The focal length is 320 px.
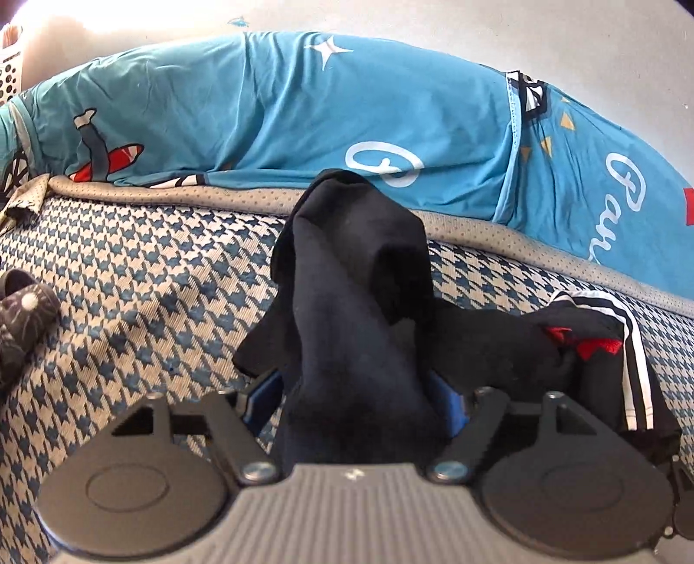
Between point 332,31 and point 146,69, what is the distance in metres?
0.220

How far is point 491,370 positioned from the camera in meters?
0.158

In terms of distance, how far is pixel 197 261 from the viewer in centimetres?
23.5

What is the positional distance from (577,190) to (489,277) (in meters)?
0.157

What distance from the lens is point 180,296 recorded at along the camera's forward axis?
0.702ft

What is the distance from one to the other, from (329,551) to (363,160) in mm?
309

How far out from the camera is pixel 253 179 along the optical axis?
0.299m

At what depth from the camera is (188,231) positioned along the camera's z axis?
26.6cm

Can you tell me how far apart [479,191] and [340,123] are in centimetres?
15.1

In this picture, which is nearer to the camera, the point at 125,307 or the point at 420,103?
the point at 125,307

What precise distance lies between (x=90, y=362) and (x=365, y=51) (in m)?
0.349

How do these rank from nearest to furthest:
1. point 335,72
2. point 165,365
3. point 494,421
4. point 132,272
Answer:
point 494,421, point 165,365, point 132,272, point 335,72

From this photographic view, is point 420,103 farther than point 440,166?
No

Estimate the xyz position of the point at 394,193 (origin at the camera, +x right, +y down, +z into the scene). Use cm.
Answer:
(4.0, -10.5, 30.8)

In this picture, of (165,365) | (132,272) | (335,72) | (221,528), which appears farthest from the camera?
(335,72)

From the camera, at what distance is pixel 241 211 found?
293mm

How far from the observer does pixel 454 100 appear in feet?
0.832

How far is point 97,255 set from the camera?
0.231m

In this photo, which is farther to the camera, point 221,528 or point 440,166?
point 440,166

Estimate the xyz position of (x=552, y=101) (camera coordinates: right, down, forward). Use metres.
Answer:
(0.207, -0.207, 0.245)

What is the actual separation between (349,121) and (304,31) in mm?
121

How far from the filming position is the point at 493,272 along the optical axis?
28.1 centimetres

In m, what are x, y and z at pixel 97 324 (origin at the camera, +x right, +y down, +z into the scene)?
(-0.193, 0.019, 0.185)
